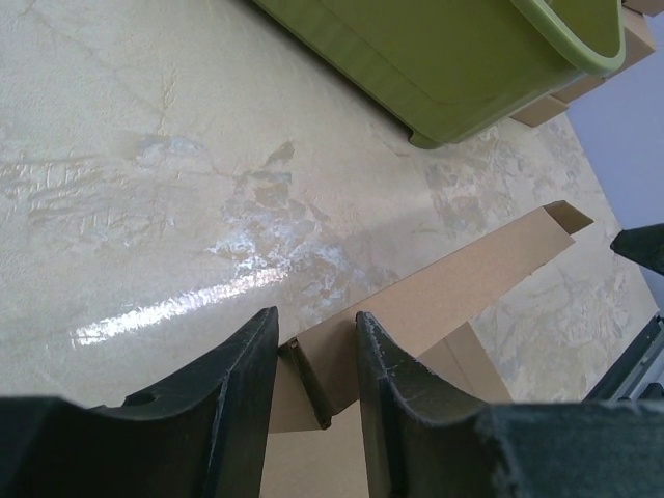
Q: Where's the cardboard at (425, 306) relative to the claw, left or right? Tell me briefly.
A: Right, no doubt.
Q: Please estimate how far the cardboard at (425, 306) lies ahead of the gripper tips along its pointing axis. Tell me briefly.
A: About 0.6 inches along the axis.
